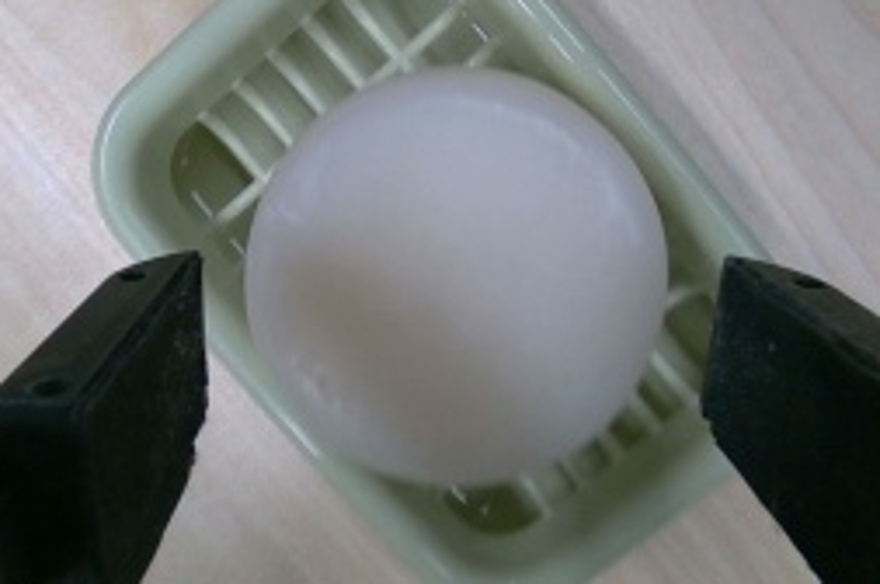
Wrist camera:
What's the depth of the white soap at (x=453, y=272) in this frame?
112 mm
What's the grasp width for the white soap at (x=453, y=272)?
63 mm
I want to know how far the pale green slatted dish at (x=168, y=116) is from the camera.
134 mm
